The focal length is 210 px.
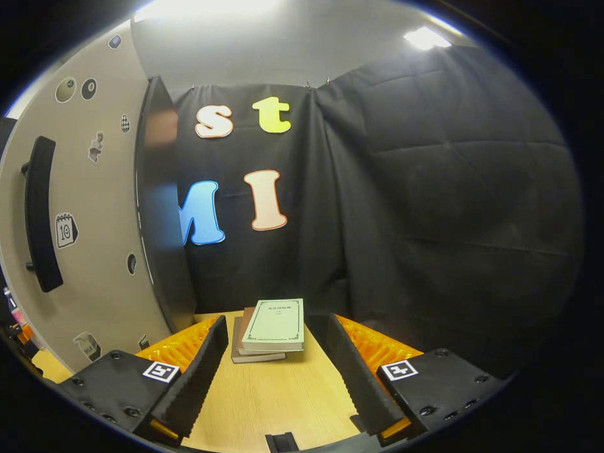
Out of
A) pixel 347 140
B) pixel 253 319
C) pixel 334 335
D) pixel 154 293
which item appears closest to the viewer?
pixel 334 335

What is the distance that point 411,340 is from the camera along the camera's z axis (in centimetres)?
59.9

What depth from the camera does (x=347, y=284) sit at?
0.855 m

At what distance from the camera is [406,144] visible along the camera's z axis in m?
0.607

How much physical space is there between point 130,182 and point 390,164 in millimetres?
770

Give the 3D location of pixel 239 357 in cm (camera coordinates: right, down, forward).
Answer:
(-16.2, 41.7, 44.5)

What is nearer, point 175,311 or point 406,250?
point 175,311

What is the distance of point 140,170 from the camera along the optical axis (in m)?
0.305

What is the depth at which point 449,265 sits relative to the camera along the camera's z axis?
53.3 cm

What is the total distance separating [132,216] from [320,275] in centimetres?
79.8

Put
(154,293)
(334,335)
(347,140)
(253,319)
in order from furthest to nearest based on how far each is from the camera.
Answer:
(347,140) → (253,319) → (154,293) → (334,335)

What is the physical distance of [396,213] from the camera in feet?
2.219

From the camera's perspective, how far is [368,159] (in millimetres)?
734

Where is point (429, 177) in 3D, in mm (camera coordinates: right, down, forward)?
(426, -184, 568)

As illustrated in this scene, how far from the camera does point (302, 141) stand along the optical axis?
93.9 cm

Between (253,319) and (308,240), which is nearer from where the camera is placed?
(253,319)

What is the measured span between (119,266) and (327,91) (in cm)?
118.2

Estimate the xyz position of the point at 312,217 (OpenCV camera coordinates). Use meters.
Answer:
(0.050, -0.048, 0.924)

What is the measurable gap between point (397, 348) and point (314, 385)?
1.472 feet

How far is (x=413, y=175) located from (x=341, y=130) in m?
0.411

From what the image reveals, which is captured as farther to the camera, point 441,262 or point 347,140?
point 347,140

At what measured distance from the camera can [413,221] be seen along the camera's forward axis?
2.068ft

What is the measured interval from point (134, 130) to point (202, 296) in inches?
30.42
